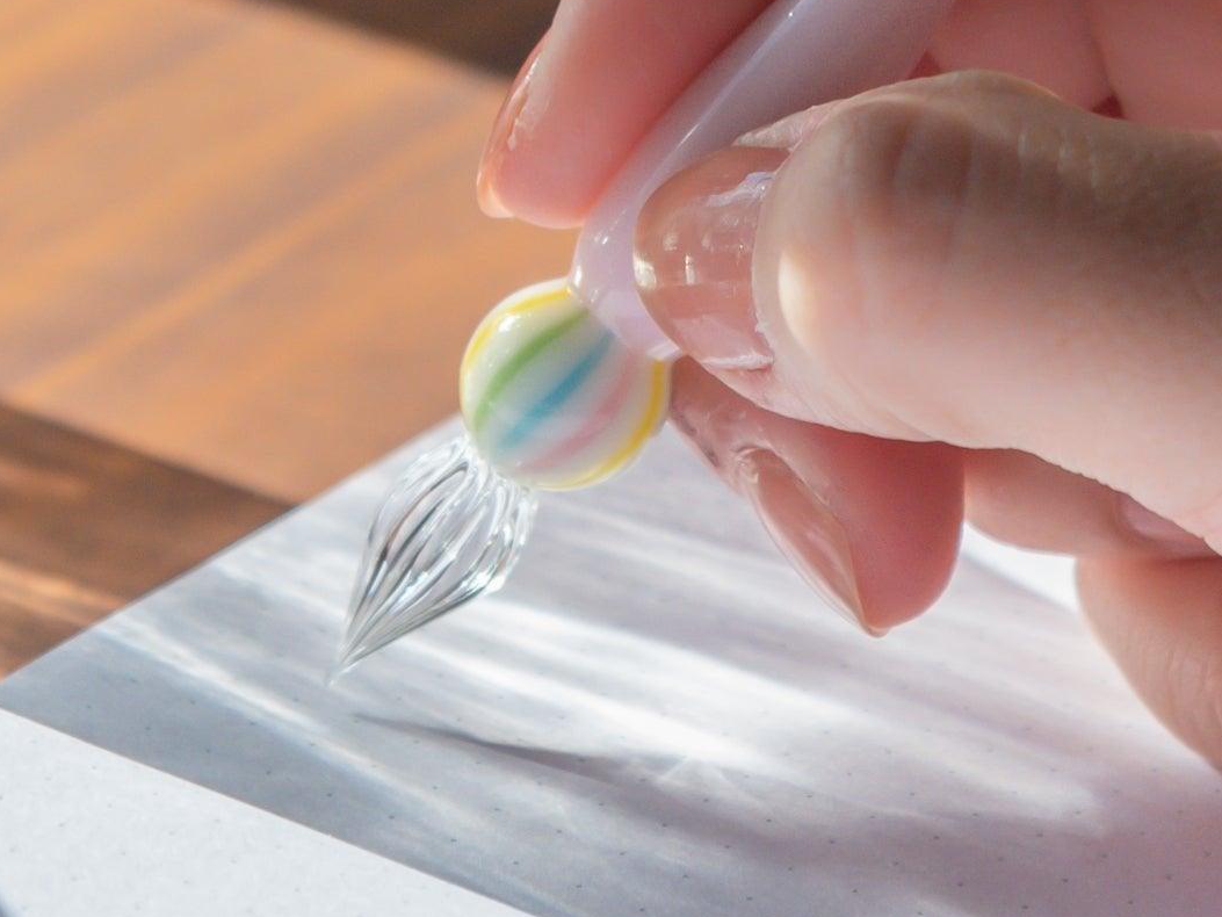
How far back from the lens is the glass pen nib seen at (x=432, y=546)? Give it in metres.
The glass pen nib seen at (x=432, y=546) sits about 0.338 m away.
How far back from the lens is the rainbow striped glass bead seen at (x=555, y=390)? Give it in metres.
The rainbow striped glass bead seen at (x=555, y=390) sits about 0.325 m away.
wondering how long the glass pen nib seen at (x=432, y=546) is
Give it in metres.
0.018 m, roughly.
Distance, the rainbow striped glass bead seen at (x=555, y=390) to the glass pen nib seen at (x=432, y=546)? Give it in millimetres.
Close to 20 mm.
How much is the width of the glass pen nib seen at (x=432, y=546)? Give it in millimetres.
Just about 10 mm.
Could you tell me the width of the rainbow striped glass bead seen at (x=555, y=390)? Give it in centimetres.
Looks like 1.3 cm.
